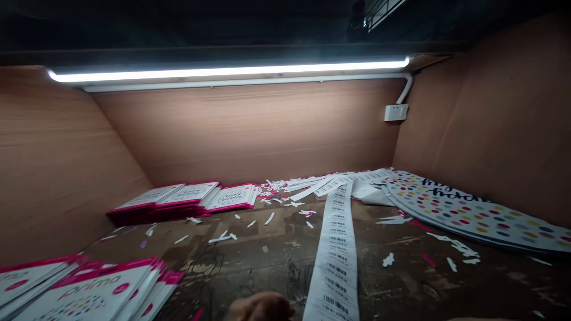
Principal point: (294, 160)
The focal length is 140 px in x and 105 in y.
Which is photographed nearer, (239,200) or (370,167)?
(239,200)

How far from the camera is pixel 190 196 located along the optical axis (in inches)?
20.35

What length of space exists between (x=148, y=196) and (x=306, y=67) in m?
0.854

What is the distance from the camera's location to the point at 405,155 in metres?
0.706

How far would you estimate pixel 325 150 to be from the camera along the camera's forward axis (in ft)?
2.330

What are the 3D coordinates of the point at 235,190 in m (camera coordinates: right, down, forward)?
(-0.264, 0.181, 0.630)

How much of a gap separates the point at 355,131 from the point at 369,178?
308 millimetres

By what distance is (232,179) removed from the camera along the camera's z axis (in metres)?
0.676

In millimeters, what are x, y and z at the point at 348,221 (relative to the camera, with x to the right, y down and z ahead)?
(162, 243, 418)

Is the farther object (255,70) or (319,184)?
(319,184)

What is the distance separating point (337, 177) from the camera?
64.9 cm

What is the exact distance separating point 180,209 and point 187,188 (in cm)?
14.3

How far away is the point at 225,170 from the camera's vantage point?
659 millimetres

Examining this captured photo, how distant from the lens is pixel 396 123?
69.7cm

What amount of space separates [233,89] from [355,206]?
71.7 centimetres

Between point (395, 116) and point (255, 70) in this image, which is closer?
point (255, 70)

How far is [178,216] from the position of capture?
1.578ft

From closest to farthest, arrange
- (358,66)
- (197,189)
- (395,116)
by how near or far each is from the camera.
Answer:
(358,66), (197,189), (395,116)

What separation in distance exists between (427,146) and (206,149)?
959mm

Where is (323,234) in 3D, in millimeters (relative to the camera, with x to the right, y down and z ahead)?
(76, 260, 365)

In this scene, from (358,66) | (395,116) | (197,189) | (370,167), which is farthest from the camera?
(370,167)

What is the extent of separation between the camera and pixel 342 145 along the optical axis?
0.711m

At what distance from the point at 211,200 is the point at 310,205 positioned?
0.399m
